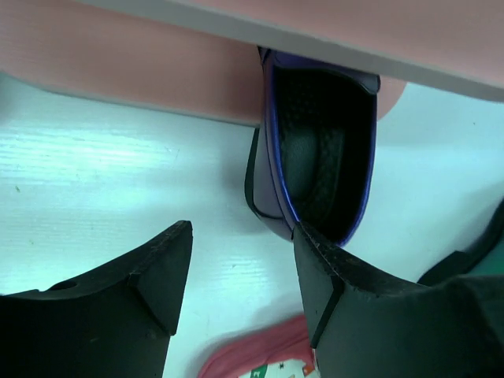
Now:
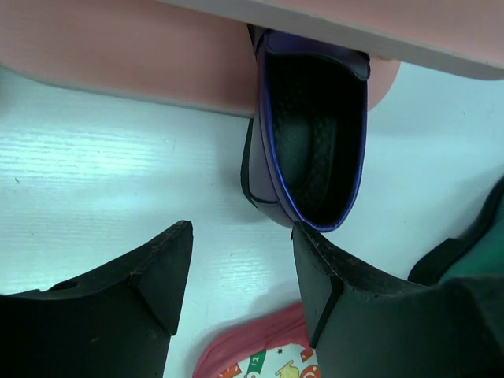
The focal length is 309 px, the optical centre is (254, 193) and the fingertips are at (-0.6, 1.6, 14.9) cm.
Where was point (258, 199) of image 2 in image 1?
[262, 213]
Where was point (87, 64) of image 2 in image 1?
[90, 73]
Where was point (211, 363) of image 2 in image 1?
[211, 376]
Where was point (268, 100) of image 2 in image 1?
[275, 112]
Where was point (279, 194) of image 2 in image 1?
[283, 207]
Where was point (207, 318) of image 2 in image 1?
[208, 330]
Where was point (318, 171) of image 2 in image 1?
[324, 183]
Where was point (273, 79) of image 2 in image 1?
[280, 93]
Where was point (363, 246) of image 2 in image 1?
[369, 259]
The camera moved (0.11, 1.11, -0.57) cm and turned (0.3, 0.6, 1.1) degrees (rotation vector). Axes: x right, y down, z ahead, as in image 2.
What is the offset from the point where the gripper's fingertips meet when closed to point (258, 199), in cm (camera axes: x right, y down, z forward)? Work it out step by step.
In image 1: (262, 213)
Lens distortion: small
Corrected for the turn = (262, 213) rotated by (-0.3, -0.6, -1.1) degrees = (259, 214)
Parallax in y = 214 − 199 = 15 px
Pixels from centre = 214 − 193 = 21 px
Depth = (focal length × move down − pixels from centre × move ahead) / parallax = (309 × 1.11 − 21 × (-0.57)) / 15 = (342.99 − (-11.97)) / 15 = 354.96 / 15 = 23.7 cm
Right of the camera = (x − centre x) × depth / focal length = (258 − 254) × 23.7 / 309 = 0.3 cm
Down from the camera = (y − centre y) × depth / focal length = (199 − 193) × 23.7 / 309 = 0.5 cm
From the fingertips = (right, down, depth) − fingertips = (0.3, 0.5, 23.7) − (-0.6, 1.6, 14.9) = (0.9, -1.1, 8.8) cm
Between the fingers? no
